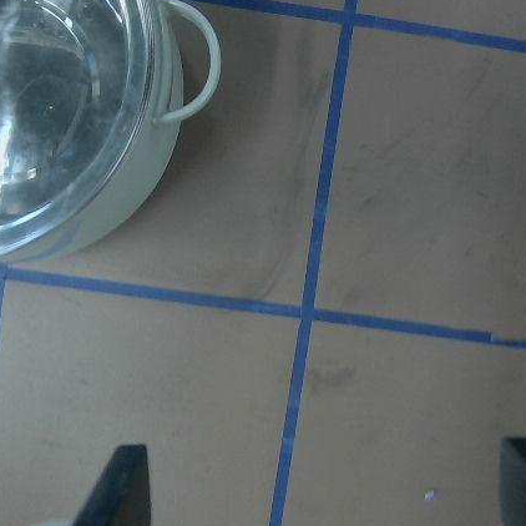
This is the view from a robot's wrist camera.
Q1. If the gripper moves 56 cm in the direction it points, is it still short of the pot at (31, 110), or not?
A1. No.

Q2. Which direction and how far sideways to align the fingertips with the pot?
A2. Left 18.1 cm.

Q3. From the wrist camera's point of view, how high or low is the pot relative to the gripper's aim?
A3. Up 12.5 cm.

